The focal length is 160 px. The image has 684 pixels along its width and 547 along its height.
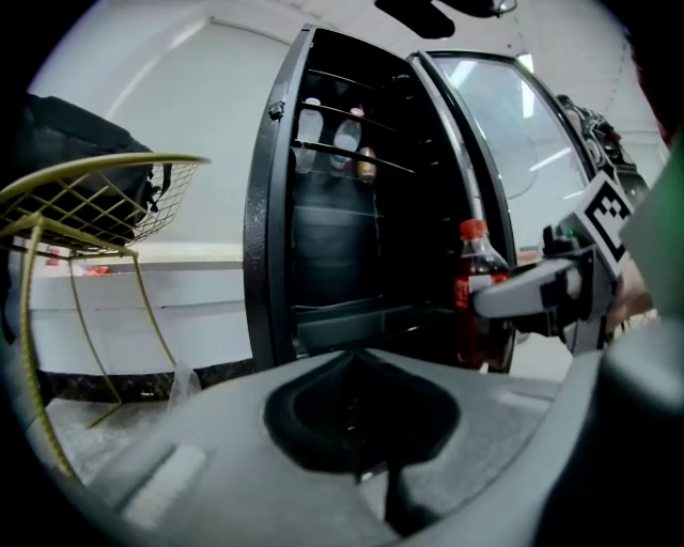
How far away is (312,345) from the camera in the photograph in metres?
0.295

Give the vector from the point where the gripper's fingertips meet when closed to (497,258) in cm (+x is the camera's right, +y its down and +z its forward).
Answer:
(14.1, -6.6, 1.6)

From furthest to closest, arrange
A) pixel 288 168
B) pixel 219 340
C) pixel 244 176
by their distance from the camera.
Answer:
pixel 244 176 > pixel 219 340 > pixel 288 168

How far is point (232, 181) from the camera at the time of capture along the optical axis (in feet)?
2.064

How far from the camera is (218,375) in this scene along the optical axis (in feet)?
1.225

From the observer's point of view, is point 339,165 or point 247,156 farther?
point 247,156

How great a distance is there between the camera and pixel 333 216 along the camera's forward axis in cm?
47.9

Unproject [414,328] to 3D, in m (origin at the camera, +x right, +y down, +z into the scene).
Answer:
(0.105, 0.092, 0.237)

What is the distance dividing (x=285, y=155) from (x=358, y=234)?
387mm

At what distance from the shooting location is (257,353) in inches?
4.49

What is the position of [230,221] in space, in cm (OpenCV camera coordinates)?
(-54.9, -22.8, 63.5)

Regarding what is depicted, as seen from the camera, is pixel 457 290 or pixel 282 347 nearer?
pixel 282 347

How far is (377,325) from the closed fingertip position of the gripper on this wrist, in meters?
0.265

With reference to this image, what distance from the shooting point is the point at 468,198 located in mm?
249

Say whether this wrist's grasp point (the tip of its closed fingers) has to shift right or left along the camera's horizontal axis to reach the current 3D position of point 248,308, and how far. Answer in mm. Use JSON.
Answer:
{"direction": "left", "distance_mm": 87}

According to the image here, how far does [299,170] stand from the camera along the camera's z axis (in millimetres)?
427

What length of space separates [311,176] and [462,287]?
0.497 metres

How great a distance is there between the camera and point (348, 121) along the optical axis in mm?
290

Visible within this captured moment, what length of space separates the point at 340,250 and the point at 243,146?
2.700 feet

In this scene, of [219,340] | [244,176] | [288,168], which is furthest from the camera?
[244,176]

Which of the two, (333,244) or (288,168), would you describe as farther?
(333,244)

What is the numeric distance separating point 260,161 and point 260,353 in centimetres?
16.9

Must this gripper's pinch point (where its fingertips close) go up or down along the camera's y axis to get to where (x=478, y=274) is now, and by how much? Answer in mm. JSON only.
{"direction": "up", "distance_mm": 50}

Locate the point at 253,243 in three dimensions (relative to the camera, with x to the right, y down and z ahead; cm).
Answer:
(-7.6, -2.2, 11.8)

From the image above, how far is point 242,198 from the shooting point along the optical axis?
66.4 centimetres

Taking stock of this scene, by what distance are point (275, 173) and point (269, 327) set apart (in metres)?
0.135

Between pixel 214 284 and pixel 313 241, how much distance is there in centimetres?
33.4
